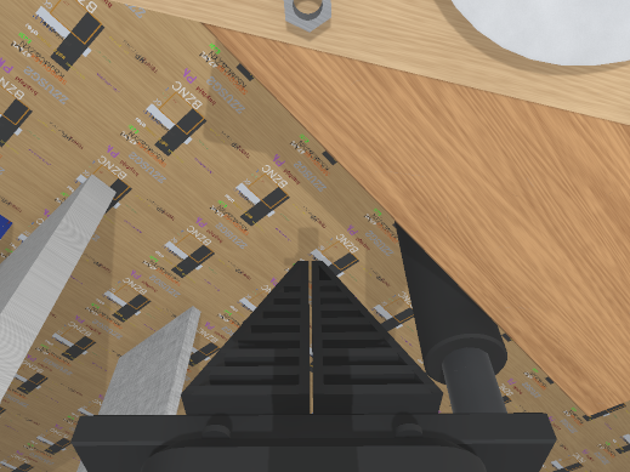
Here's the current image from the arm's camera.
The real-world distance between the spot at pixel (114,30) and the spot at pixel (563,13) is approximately 1.0 m.
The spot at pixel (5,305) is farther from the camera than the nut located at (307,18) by 0.6 m.
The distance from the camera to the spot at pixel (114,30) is 1.1 m.
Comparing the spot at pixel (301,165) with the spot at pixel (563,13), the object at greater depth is the spot at pixel (301,165).
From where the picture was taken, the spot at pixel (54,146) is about 1.3 m away.
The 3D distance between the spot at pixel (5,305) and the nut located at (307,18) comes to 0.9 m.
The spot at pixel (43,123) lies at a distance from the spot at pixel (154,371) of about 0.8 m.
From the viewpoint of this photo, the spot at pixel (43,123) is 1.3 m away.
